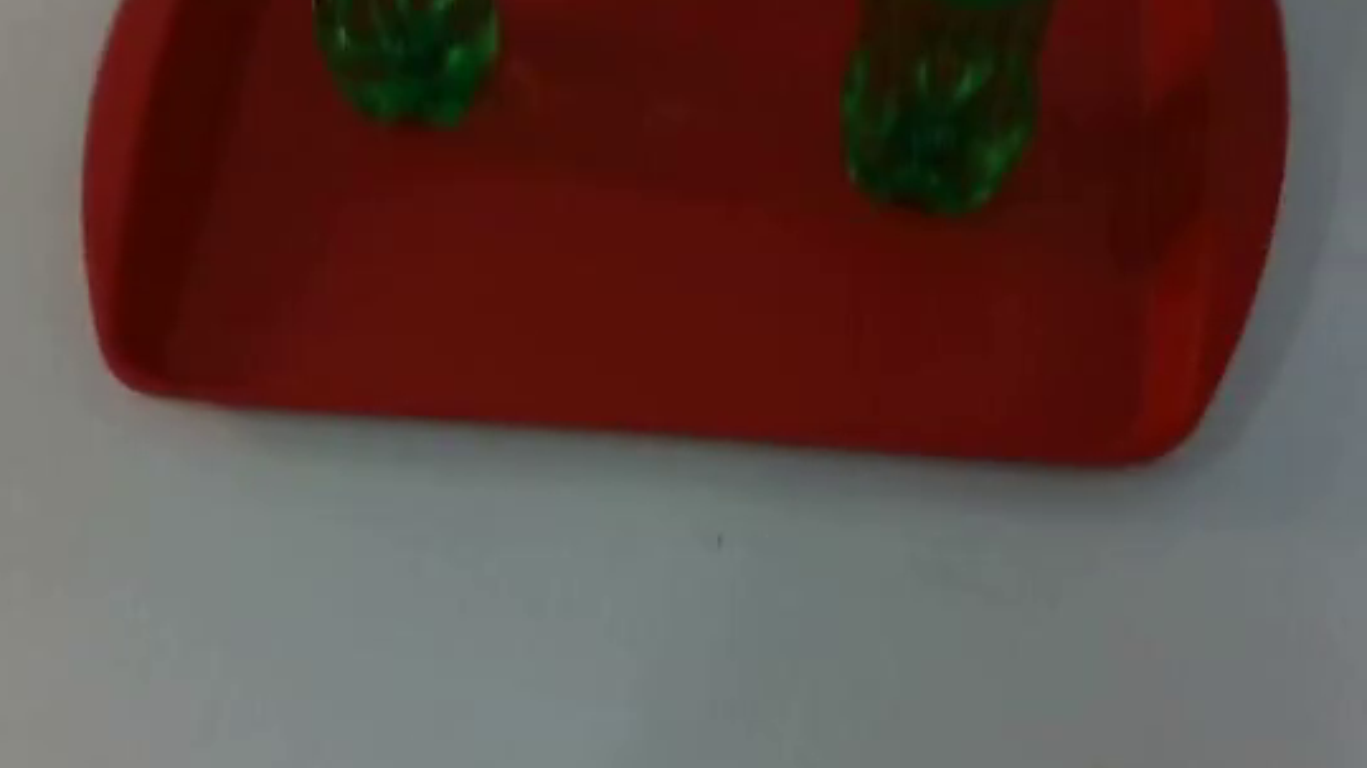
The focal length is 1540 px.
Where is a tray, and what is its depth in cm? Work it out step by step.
Position in the image: (658, 269)
Edge pixels: (84, 176), (1282, 176)
Size in the image = 1282 - 84 = 1198 px
Actual size ≈ 38.2 cm
Depth = focal length · actual size / size in the image = 1540 · 38.2 / 1198 = 49.1 cm
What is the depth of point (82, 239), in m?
0.556
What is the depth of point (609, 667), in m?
0.461
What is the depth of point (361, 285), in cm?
52.4
